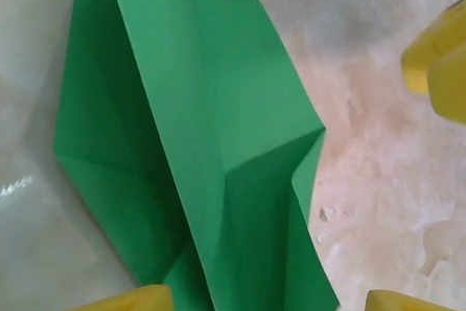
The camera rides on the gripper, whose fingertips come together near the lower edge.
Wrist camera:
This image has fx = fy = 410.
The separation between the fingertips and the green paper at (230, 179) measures 7 centimetres.
